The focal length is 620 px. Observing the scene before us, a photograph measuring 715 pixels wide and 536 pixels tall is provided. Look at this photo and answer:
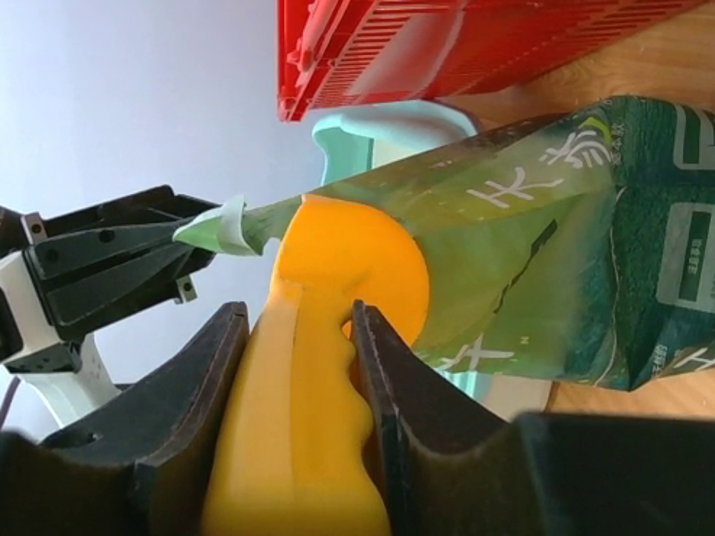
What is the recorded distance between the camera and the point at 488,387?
0.542 m

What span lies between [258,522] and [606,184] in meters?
0.189

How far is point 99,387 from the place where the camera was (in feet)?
1.834

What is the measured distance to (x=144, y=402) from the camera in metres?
0.083

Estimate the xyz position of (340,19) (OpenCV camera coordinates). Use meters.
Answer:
(-0.009, -0.116, 0.284)

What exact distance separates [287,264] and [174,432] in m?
0.098

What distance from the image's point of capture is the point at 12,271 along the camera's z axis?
339 mm

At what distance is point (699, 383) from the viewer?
40.7 cm

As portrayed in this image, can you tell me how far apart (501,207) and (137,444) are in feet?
0.546

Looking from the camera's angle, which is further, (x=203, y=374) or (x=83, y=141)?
(x=83, y=141)

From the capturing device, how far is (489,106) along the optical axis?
719mm

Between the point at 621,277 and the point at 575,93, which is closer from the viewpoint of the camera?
the point at 621,277

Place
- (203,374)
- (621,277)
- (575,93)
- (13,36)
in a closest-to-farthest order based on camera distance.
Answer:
(203,374) → (621,277) → (575,93) → (13,36)

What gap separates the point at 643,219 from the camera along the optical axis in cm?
22.9

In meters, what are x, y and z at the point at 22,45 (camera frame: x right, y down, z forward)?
(-0.464, -0.308, 0.803)

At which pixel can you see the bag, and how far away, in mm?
(704,255), 239 mm

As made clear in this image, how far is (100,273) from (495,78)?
401 mm

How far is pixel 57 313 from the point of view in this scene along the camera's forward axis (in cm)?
34.5
